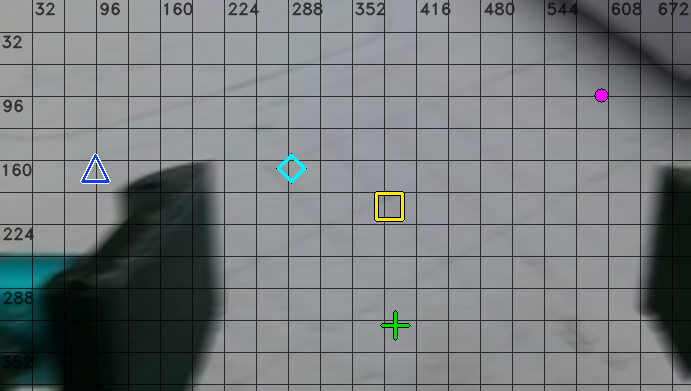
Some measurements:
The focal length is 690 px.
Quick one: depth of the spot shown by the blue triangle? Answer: ~16.8 centimetres
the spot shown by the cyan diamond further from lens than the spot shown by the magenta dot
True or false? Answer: False
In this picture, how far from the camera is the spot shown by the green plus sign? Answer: ~15.0 centimetres
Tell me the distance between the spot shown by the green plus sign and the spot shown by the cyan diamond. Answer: ~5.2 centimetres
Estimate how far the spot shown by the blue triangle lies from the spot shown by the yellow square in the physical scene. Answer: ~7.3 centimetres
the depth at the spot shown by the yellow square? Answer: ~17.5 centimetres
